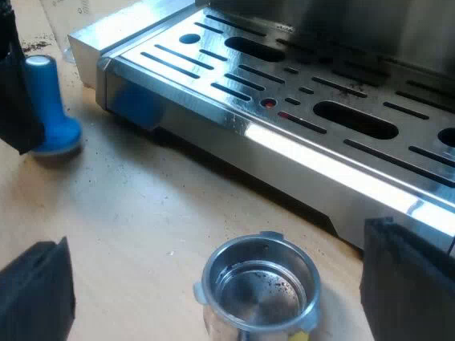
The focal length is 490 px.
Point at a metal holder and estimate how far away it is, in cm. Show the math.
Location: (261, 281)
Endpoints: (194, 286), (320, 286)
Size in pixels = 320 - 194 = 126 px
Physical size ≈ 6.6 cm
Distance = focal length * physical size / size in pixels = 490 * 6.6 / 126 = 25.7 cm
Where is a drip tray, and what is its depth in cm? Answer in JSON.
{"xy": [278, 93], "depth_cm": 34.0}
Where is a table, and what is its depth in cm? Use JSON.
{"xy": [142, 205], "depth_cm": 35.0}
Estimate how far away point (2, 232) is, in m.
0.34
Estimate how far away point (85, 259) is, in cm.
31.8
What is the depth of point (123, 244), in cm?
32.4
